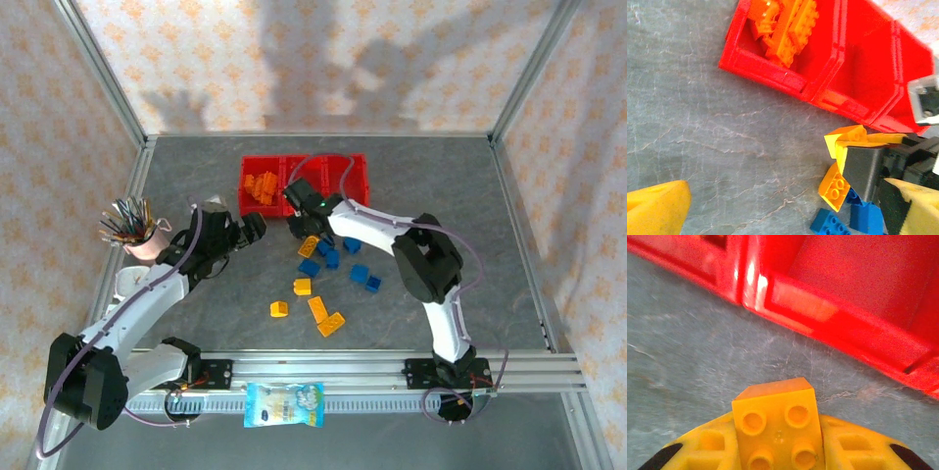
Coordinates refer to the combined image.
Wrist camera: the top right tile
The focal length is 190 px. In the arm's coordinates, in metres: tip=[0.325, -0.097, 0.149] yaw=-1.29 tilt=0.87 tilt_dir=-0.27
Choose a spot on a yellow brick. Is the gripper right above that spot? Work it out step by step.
Yellow brick: at (846, 139)
Where the gripper would land: (717, 178)
Offset right in the image ≈ 0.138 m
Offset up in the image ≈ 0.045 m
Image right, in the arm's axes = (cos(yaw), sin(yaw)) = (cos(-1.29), sin(-1.29)) = (0.277, -0.961)
Image up, in the arm's axes = (-sin(yaw), cos(yaw)) = (0.961, 0.277)
Move = offset right · image right + offset up · image up = 0.138 · (0.277, -0.961) + 0.045 · (0.961, 0.277) = (0.081, -0.120) m
Goal = tip + move = (0.325, -0.097) + (0.081, -0.120) = (0.406, -0.217) m
Distance to move = √(0.081² + (-0.120)²) = 0.145 m
Lined up (within 0.02 m)? 0.145 ≥ 0.02, so no
